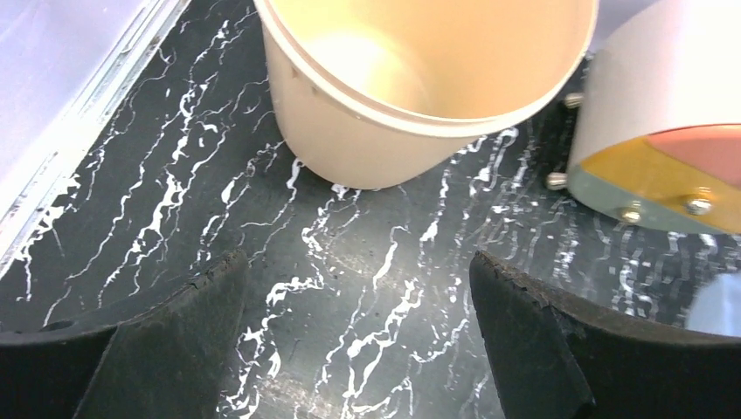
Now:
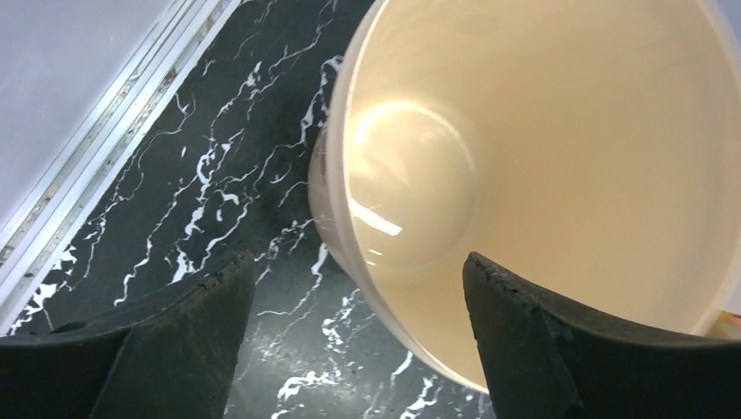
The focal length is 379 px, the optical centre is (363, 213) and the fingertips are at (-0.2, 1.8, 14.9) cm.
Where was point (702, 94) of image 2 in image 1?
out of view
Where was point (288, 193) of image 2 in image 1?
[260, 121]
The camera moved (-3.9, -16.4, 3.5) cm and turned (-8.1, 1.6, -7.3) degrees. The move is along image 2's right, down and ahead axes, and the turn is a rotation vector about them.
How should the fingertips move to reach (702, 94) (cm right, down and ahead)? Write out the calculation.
Same point in image 1: out of view, so can't triangulate
Estimated depth ≈ 20.7 cm
Right of the camera ≈ 18.8 cm
Down from the camera ≈ -6.6 cm
Offset = (right, down, depth) − fingertips = (18.8, -6.6, 20.7) − (-0.2, 1.8, 14.9) = (19.0, -8.4, 5.8) cm
Would the fingertips close on that exact spot? no
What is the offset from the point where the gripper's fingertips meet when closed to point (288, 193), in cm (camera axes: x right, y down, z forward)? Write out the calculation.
Same point in image 1: (260, 121)
Lens distortion: small
Without the rotation = (260, 121) rotated by (8.1, -1.6, 7.3) degrees = (260, 47)
Parallax in y = 47 − 193 = -146 px
Pixels from centre = 47 − 213 = -166 px
Depth = (focal length × move down − pixels from centre × move ahead) ÷ parallax = (379 × (-16.4) − (-166) × 3.5) ÷ (-146) = (-6215.6 − (-581)) ÷ (-146) = -5634.6 ÷ (-146) = 38.6 cm
Right of the camera = (x − centre x) × depth ÷ focal length = (288 − 363) × 38.6 ÷ 379 = -7.6 cm
Down from the camera = (y − centre y) × depth ÷ focal length = (193 − 213) × 38.6 ÷ 379 = -2.0 cm
Offset = (right, down, depth) − fingertips = (-7.6, -2.0, 38.6) − (-0.2, 1.8, 14.9) = (-7.4, -3.8, 23.7) cm
Would the fingertips close on that exact spot? no
